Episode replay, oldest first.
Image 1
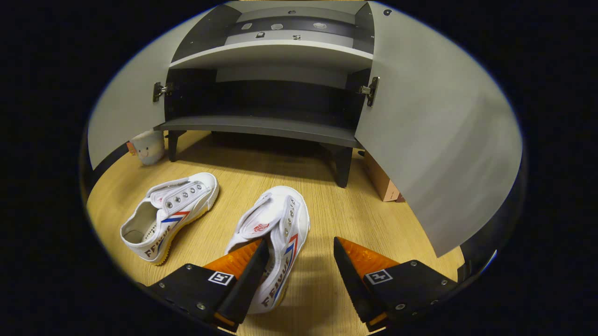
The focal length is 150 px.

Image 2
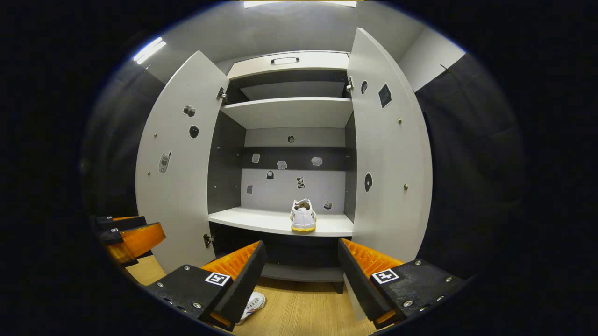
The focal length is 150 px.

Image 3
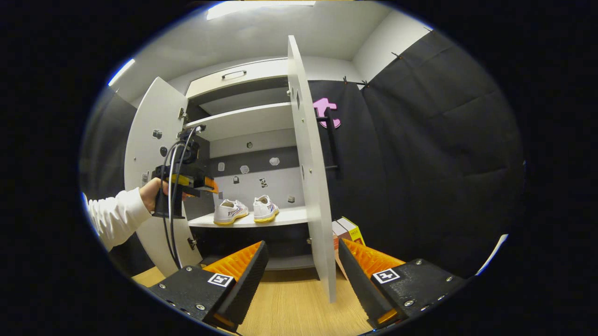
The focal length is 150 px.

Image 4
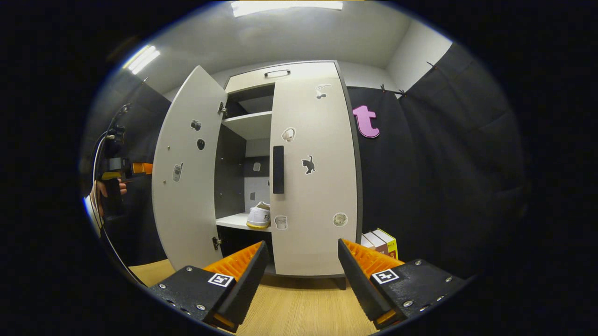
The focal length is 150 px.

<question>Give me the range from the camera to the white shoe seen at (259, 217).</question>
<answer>0.480 m</answer>
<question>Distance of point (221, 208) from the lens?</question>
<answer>0.578 m</answer>
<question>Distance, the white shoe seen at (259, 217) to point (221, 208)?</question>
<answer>0.232 m</answer>
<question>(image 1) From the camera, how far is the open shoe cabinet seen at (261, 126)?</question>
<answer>0.264 m</answer>
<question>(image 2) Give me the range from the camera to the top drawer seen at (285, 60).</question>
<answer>0.477 m</answer>
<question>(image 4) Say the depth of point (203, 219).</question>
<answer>0.431 m</answer>
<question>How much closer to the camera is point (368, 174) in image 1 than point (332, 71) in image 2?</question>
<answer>0.072 m</answer>
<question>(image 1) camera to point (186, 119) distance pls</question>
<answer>0.274 m</answer>
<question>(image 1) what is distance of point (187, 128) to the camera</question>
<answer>0.247 m</answer>
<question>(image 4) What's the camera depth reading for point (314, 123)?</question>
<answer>0.483 m</answer>
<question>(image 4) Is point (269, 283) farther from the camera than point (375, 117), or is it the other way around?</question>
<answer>Point (375, 117)</answer>
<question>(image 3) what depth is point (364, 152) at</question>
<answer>0.972 m</answer>
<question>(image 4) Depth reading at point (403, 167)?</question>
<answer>0.866 m</answer>
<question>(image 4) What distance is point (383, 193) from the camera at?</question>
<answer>0.863 m</answer>
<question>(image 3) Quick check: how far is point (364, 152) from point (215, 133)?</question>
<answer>0.955 m</answer>
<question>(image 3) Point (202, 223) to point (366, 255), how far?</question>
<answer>0.585 m</answer>
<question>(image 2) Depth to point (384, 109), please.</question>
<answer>0.216 m</answer>
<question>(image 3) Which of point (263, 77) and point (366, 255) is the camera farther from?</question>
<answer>Point (263, 77)</answer>
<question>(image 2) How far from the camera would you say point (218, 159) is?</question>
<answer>0.540 m</answer>
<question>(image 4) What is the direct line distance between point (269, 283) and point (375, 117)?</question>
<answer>1.330 m</answer>
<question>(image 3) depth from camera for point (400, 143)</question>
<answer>0.840 m</answer>
